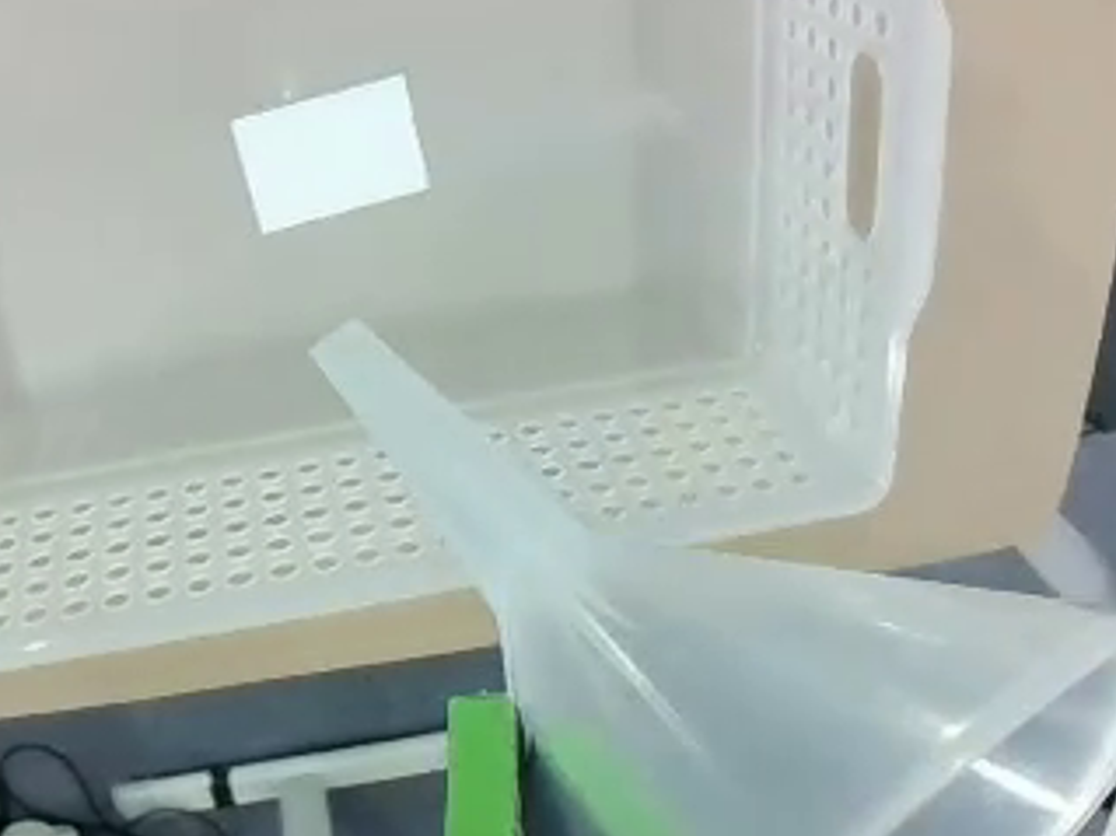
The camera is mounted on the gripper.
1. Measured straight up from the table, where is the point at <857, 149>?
3.4 cm.
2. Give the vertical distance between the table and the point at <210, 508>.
2.4 cm.
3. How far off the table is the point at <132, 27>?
0.0 cm.
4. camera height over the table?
34.9 cm.
